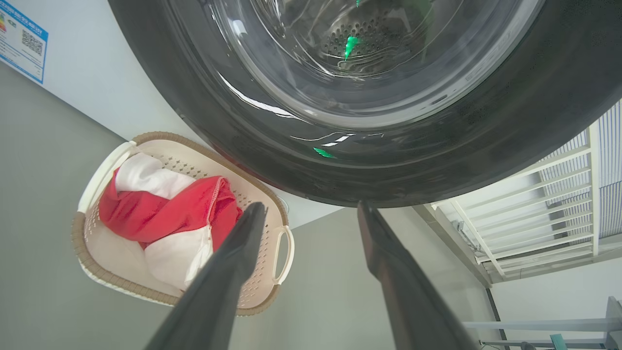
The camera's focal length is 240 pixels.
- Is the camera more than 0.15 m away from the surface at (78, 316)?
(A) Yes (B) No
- A
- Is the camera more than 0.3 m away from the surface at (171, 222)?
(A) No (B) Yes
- B
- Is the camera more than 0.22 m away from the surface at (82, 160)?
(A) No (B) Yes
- B
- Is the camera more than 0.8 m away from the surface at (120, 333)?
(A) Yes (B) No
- B
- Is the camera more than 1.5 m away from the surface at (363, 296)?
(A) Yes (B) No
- B
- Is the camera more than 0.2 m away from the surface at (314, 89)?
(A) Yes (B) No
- A
